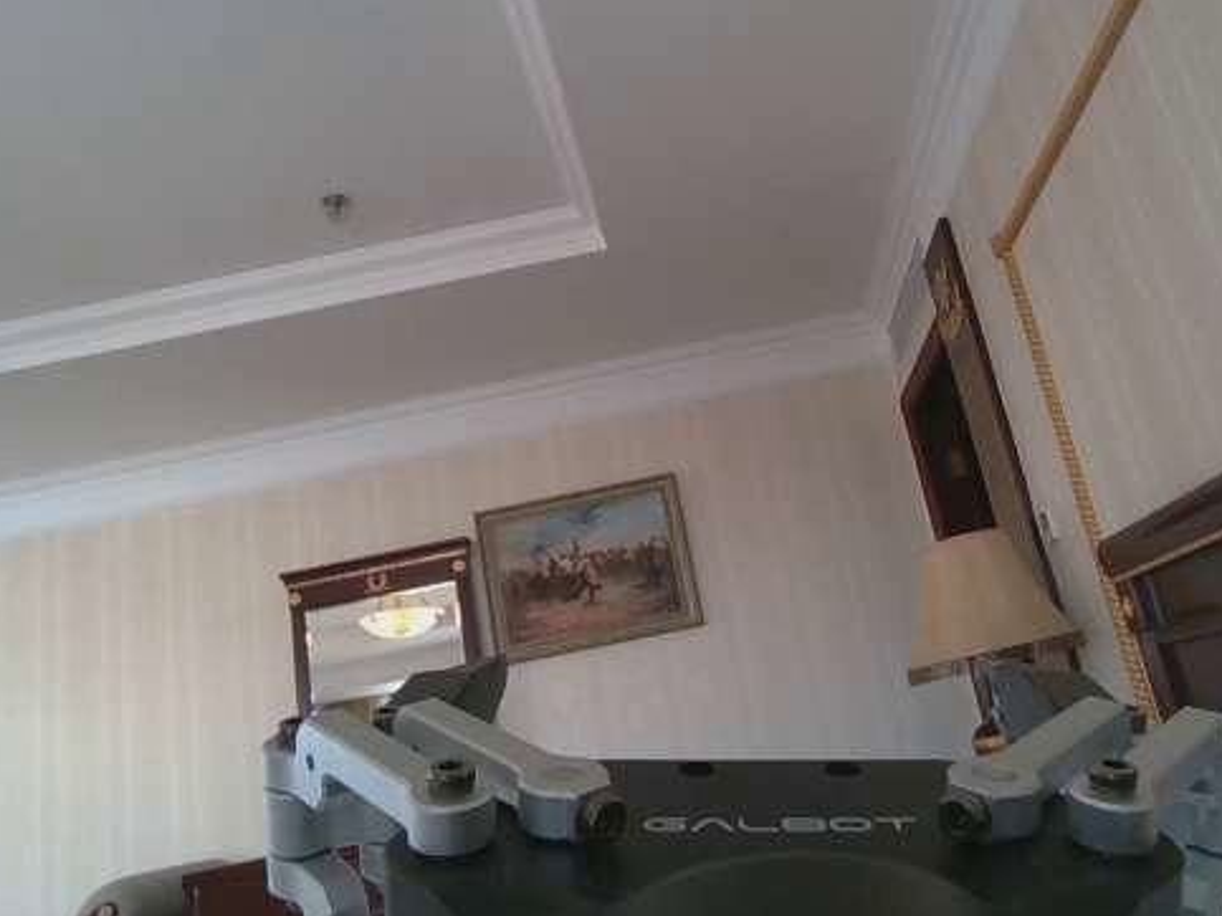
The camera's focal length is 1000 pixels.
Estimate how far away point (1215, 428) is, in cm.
160.7
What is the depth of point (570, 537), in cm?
383.4
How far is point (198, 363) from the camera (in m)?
3.301
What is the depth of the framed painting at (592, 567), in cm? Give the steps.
Physical size: about 76.4 cm
Endpoints: (489, 588), (685, 549)
Size in the image = sqrt((685 - 489)^2 + (588 - 549)^2) = 200 px
Distance = focal length * physical size / size in the image = 1000 * 76.4 / 200 = 382.0 cm
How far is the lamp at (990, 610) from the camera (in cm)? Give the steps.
Physical size: about 36.1 cm
Endpoints: (929, 680), (1028, 568)
Size in the image = sqrt((1028 - 929)^2 + (680 - 568)^2) = 149 px
Distance = focal length * physical size / size in the image = 1000 * 36.1 / 149 = 242.3 cm
